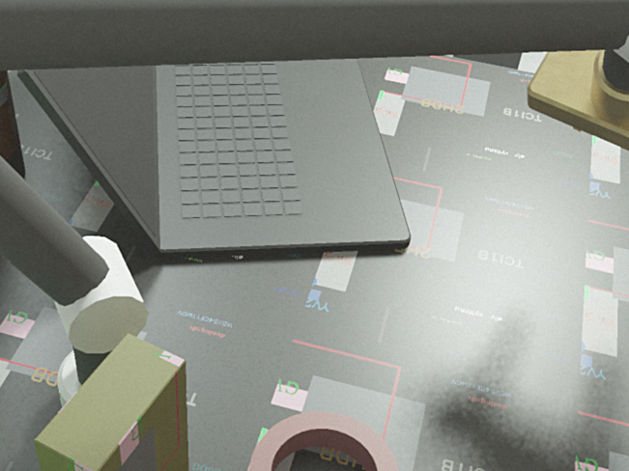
Camera distance of the laptop located at (233, 154), in centimeters?
Answer:
The laptop located at (233, 154) sits about 90.6 centimetres away.
Give me the depth of the spot at (301, 88). I need it in centimeters.
Answer:
99.8 centimetres, roughly.
In this picture, how far from the camera is the spot at (309, 235), in centimeters?
Answer:
Close to 83.3 centimetres.
How far does the camera sit from the spot at (572, 19), in centimeters?
Answer:
It's roughly 53.8 centimetres from the lens.
Let me know the depth of the spot at (185, 52). I need it in centimeters.
Answer:
Roughly 46.7 centimetres from the viewpoint.
what's the real distance the laptop located at (233, 154) to the spot at (301, 88)
I need it in centimeters.
Answer:
Just about 13.9 centimetres.
